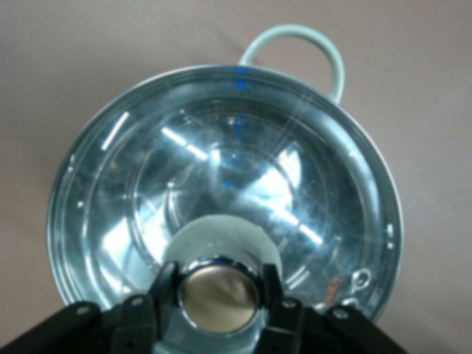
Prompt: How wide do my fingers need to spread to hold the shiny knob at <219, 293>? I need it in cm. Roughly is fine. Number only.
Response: 4

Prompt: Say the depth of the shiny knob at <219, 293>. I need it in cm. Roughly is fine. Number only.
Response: 14

